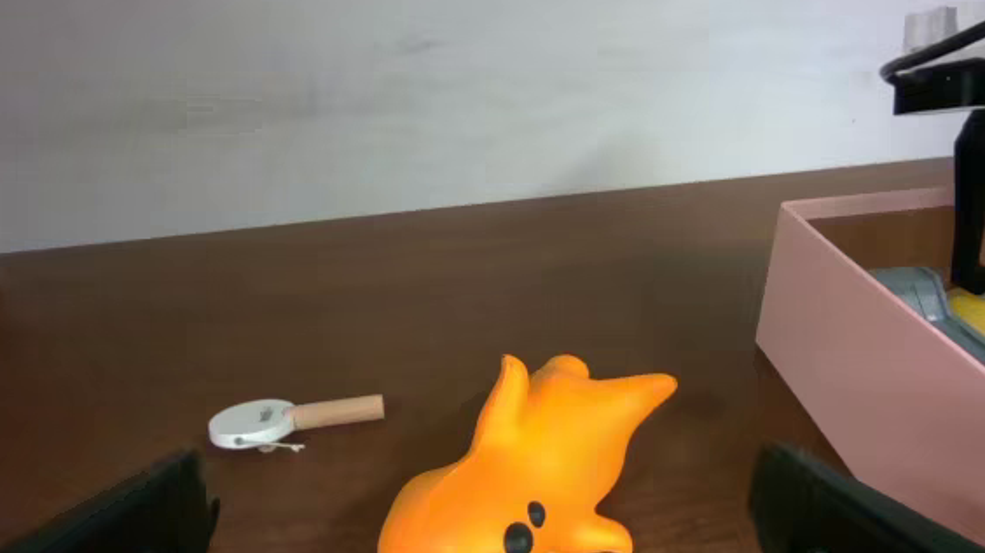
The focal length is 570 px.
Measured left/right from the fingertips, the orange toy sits 0.2 cm to the right.
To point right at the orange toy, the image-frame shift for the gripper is down.
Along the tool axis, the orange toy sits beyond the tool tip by 8.2 cm.
